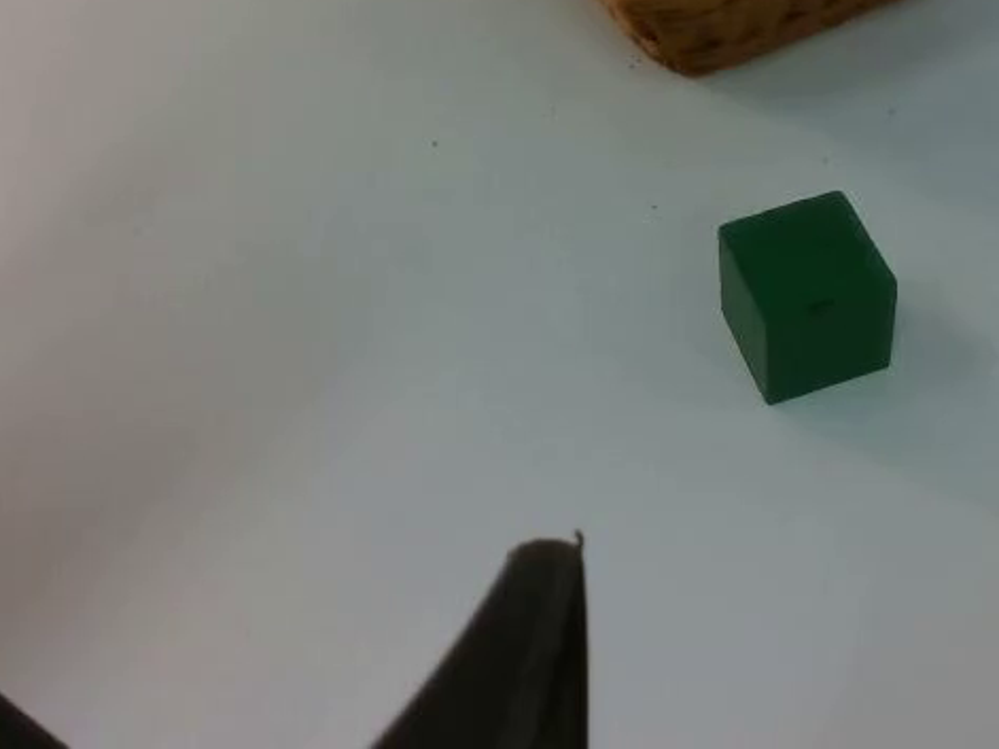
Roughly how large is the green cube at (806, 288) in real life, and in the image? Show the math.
Actual size ≈ 6.6 cm
Opposite edges: (781, 208), (837, 381)
Size in pixels = √((837 - 781)² + (381 - 208)²) = 182 px
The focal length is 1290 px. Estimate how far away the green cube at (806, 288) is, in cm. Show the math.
Depth = focal length · actual size / size in pixels = 1290 · 6.6 / 182 = 46.8 cm
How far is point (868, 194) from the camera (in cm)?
53.3
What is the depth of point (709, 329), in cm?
49.3
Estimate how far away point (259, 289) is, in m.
0.524
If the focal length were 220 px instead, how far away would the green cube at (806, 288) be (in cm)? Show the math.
Depth = focal length · actual size / size in pixels = 220 · 6.6 / 182 = 8.0 cm
